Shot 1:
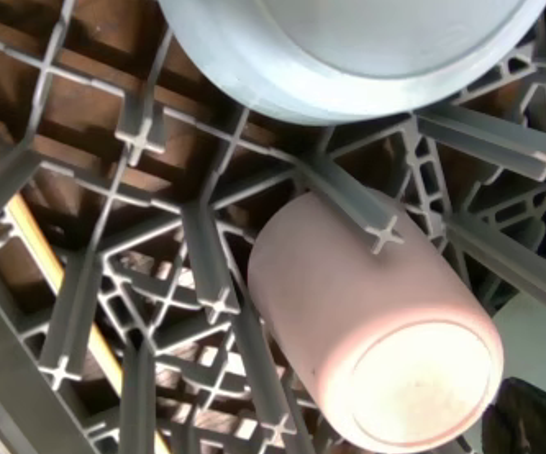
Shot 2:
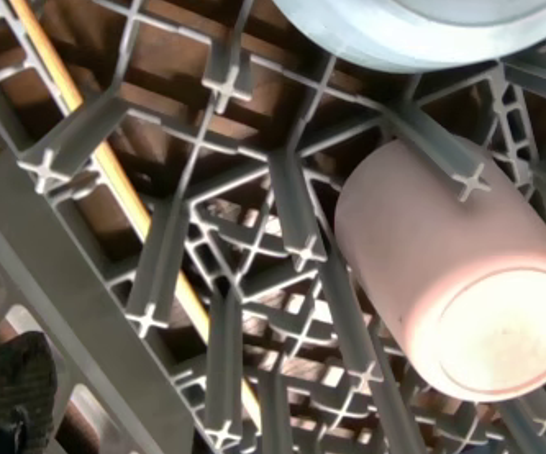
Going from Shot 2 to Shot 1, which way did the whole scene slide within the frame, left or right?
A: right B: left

B: left

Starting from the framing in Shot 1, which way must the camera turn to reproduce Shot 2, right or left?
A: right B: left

B: left

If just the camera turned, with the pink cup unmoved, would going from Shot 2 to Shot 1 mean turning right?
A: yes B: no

A: yes

